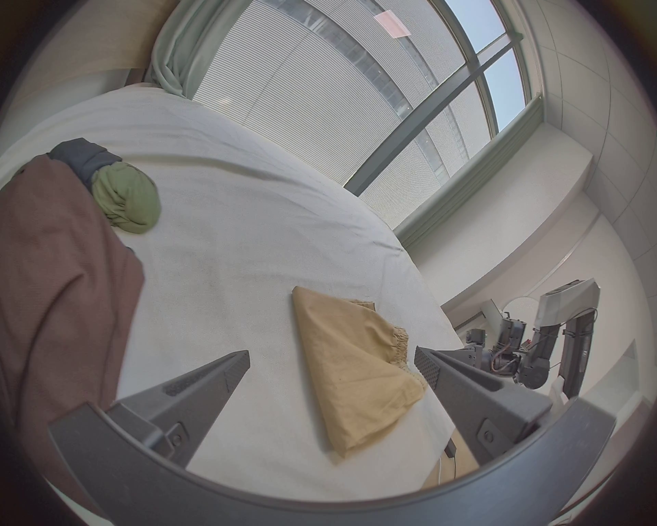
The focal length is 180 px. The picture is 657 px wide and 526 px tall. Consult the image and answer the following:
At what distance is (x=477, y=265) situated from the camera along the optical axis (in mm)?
1500

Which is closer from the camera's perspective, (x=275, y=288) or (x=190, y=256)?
(x=190, y=256)

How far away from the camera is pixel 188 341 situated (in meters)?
0.151

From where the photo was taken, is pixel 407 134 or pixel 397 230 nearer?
pixel 407 134

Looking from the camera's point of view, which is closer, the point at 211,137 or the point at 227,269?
the point at 227,269

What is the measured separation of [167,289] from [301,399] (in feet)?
0.704

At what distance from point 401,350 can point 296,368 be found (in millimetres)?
219

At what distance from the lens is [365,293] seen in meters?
0.459

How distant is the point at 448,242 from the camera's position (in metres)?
1.733

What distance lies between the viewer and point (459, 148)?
49.97 inches

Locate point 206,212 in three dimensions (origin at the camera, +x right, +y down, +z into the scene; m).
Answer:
(-0.218, -0.090, 0.271)

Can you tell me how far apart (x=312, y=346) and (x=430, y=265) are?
2001mm

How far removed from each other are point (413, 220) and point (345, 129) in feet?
3.606

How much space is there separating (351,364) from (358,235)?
0.570 m

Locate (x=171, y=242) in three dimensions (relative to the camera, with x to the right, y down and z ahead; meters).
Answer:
(-0.222, -0.029, 0.198)

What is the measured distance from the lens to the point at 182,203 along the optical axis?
0.798 feet

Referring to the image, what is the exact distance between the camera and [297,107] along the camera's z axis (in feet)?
2.869

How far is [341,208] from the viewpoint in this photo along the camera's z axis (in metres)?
0.829

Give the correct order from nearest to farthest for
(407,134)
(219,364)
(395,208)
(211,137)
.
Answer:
(219,364)
(211,137)
(407,134)
(395,208)

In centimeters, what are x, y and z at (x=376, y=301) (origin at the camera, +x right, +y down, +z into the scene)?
(13.2, 10.4, 47.2)

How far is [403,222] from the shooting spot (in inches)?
69.51

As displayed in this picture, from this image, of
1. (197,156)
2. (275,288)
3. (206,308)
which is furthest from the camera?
(197,156)

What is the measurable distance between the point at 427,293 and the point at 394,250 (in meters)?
0.321
